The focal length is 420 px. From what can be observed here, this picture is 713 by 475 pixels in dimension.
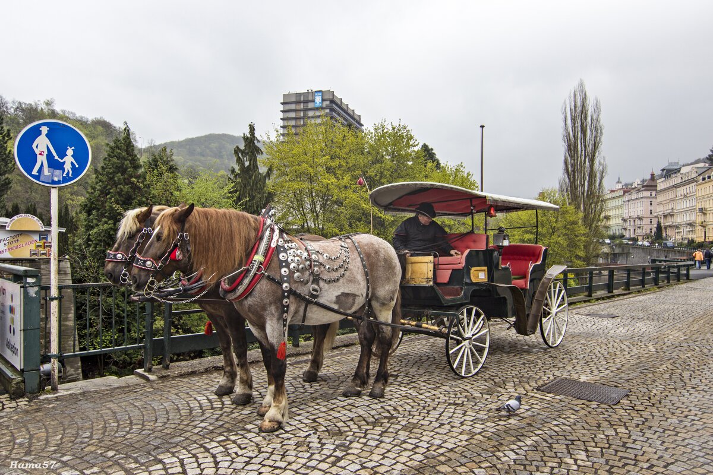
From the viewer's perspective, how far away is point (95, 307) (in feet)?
35.3

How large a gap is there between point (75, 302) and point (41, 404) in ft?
3.74

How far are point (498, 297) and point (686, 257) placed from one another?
4656 centimetres

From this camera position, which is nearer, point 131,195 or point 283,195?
point 131,195

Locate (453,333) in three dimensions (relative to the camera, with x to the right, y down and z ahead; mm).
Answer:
(1184, 1177, 5133)

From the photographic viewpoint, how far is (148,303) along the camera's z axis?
508 cm

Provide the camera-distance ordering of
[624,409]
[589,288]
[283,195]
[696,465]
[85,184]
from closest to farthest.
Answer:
[696,465] → [624,409] → [589,288] → [283,195] → [85,184]

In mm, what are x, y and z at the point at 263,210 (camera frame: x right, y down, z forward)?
(-906, -263, 4078)

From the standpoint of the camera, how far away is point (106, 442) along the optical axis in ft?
10.6

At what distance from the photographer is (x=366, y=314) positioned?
181 inches

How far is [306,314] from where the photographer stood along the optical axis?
395cm

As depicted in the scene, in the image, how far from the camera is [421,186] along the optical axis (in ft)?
17.7

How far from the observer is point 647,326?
28.6ft

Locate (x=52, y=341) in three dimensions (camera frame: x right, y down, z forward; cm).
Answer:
(-324, 110, 446)

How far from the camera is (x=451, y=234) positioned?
6.44m

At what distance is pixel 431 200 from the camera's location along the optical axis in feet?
21.0

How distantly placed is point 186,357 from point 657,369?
10.8 metres

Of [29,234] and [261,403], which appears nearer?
[261,403]

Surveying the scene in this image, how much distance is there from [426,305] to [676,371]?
10.7ft

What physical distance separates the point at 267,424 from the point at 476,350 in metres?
4.13

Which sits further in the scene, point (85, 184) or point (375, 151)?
point (85, 184)

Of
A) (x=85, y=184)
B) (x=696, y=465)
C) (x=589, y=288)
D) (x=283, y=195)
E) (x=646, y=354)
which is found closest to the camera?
(x=696, y=465)

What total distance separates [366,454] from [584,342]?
5.70 meters
